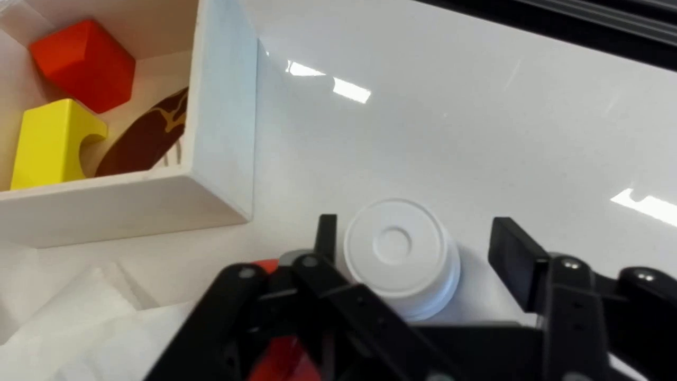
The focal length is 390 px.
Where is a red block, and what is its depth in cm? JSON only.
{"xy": [85, 62], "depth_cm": 22.3}
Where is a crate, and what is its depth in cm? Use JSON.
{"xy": [205, 32], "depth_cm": 18.1}
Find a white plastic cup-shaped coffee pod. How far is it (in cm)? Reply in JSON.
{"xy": [400, 250], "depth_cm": 15.0}
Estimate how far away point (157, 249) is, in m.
0.213
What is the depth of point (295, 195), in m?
0.210
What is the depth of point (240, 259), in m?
0.202
